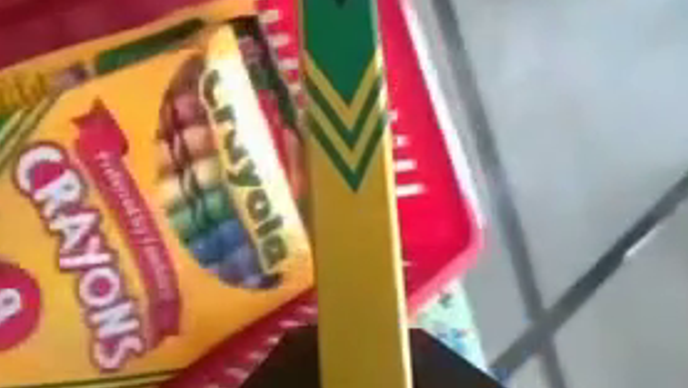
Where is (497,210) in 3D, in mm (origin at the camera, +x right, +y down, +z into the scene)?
(308, 33, 1652)

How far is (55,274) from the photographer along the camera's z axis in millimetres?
166

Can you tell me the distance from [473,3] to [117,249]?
1.525 m

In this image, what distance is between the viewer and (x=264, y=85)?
201 millimetres

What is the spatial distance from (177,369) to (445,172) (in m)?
0.087

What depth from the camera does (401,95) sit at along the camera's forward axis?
21.3 cm

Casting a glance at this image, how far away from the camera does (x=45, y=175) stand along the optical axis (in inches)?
6.50

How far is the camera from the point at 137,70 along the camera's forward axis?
17.9 centimetres

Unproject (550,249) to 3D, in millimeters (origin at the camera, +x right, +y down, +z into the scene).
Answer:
(443, 122, 1772)

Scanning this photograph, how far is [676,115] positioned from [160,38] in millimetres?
2216

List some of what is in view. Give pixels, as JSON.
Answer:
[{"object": "yellow-and-green crayon box", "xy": [339, 145]}]

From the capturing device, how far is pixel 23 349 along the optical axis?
6.34 inches

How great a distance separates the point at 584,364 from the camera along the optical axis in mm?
1850

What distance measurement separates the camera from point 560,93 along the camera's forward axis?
5.962 feet

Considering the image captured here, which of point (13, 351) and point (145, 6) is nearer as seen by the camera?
point (13, 351)

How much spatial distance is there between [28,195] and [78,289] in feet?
0.074
